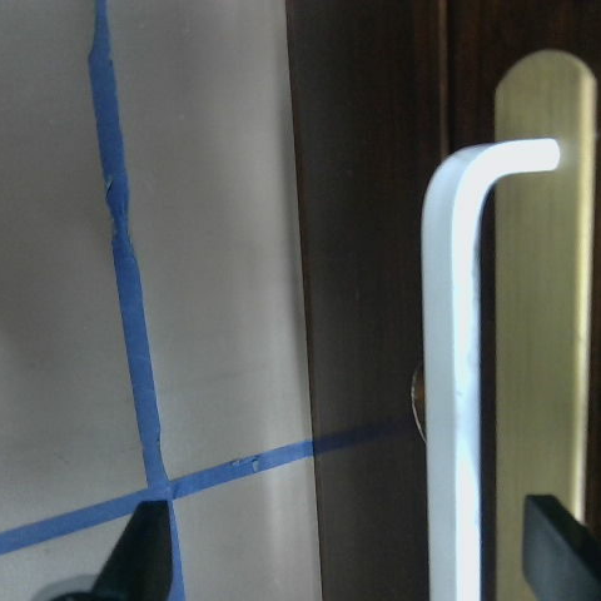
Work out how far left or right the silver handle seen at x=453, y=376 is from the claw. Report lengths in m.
0.026 m right.
